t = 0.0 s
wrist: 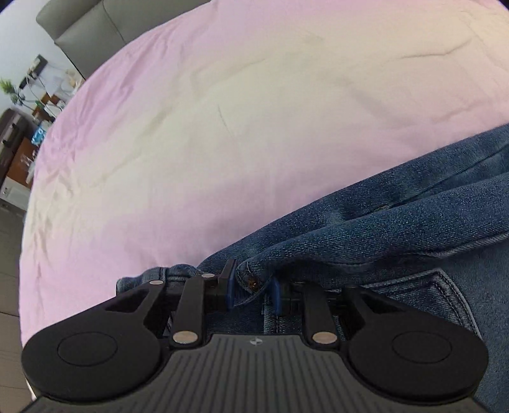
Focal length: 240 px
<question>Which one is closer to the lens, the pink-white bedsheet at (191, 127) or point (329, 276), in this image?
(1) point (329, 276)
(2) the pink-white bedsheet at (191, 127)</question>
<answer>(1) point (329, 276)</answer>
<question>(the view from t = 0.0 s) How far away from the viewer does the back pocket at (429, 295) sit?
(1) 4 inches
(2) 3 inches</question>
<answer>(1) 4 inches</answer>
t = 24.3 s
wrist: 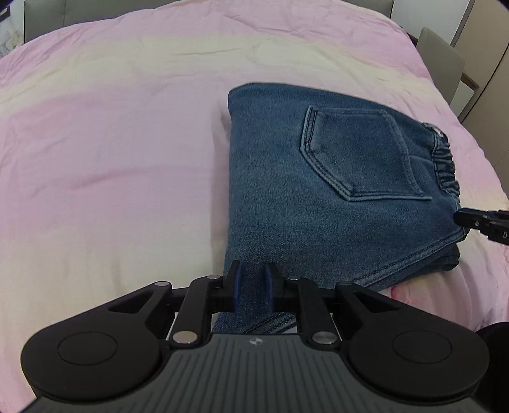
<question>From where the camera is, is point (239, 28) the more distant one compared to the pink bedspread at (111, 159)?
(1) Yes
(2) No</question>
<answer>(1) Yes</answer>
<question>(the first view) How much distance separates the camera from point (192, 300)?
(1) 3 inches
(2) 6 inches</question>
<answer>(1) 3 inches</answer>
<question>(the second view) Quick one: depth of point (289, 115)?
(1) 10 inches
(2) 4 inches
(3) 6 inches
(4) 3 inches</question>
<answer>(1) 10 inches</answer>
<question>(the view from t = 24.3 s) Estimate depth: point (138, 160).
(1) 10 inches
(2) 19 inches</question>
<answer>(1) 10 inches</answer>
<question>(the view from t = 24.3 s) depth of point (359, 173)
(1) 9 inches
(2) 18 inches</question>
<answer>(1) 9 inches</answer>
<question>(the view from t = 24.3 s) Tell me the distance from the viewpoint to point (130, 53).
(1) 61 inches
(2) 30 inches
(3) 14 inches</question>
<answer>(3) 14 inches</answer>
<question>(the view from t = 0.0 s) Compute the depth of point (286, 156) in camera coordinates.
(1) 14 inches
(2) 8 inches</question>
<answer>(2) 8 inches</answer>
